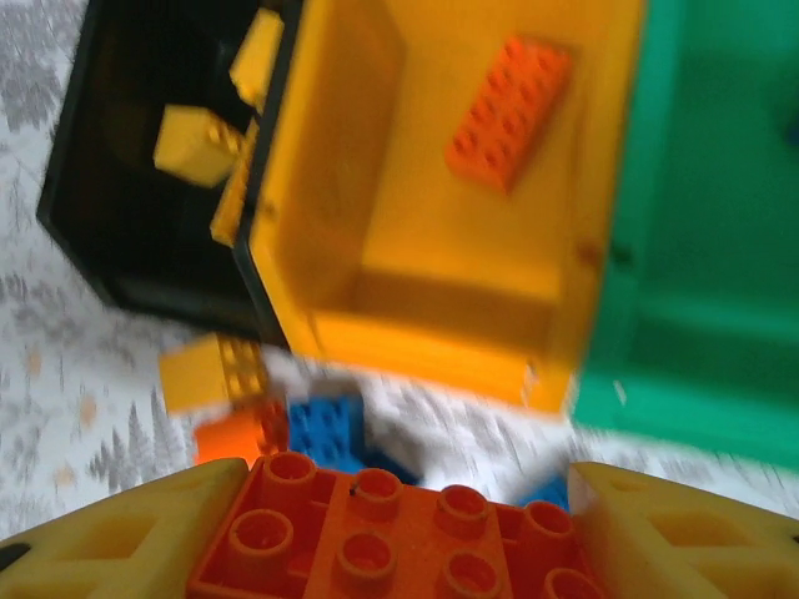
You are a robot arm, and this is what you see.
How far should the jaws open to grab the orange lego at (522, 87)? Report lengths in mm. Looks like 32 millimetres.
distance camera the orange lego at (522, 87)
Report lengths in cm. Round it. It's about 21 centimetres away.
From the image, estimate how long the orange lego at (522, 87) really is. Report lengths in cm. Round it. I'd put the orange lego at (522, 87) at 7 centimetres.
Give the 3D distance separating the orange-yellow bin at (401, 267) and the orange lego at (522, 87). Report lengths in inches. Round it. My estimate is 4 inches.
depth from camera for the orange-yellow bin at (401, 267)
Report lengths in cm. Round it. Its depth is about 24 centimetres.
